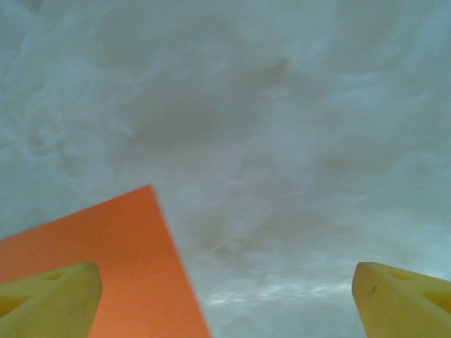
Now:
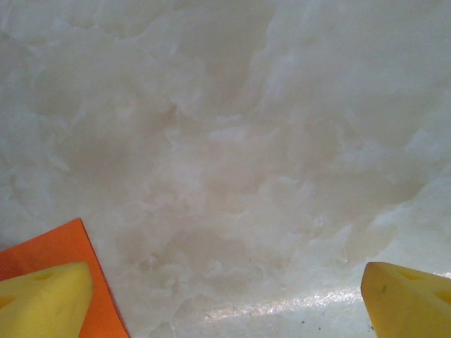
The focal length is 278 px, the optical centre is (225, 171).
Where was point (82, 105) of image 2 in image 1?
[157, 56]
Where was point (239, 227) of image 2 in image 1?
[356, 212]
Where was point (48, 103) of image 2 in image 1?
[112, 53]
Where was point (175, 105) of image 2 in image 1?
[285, 59]
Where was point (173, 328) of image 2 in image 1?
[253, 321]
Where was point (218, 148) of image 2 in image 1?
[339, 114]
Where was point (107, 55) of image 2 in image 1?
out of view
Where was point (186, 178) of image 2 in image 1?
[290, 150]
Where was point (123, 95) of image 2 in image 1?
[214, 44]
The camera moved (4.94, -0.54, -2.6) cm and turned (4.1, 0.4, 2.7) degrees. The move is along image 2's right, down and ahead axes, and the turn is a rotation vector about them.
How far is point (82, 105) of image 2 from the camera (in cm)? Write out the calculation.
Same point in image 1: (157, 56)
Lens distortion: small
Corrected for the turn = (157, 56) rotated by (-4.1, -0.4, -2.7) degrees = (152, 82)
Disparity in x = 152 − 82 = 70 px
Pixels from centre = 152 − 225 = -73 px
Depth = (focal length × move right − pixels from centre × move ahead) / disparity = (278 × 4.94 − (-73) × (-2.6)) / 70 = (1373.32 − 189.8) / 70 = 1183.52 / 70 = 16.9 cm
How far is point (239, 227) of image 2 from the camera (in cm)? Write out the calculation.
Same point in image 1: (356, 212)
Lens distortion: small
Corrected for the turn = (356, 212) rotated by (-4.1, -0.4, -2.7) degrees = (358, 226)
Disparity in x = 358 − 239 = 119 px
Pixels from centre = 358 − 225 = 133 px
Depth = (focal length × move right − pixels from centre × move ahead) / disparity = (278 × 4.94 − 133 × (-2.6)) / 119 = (1373.32 − (-345.8)) / 119 = 1719.12 / 119 = 14.4 cm
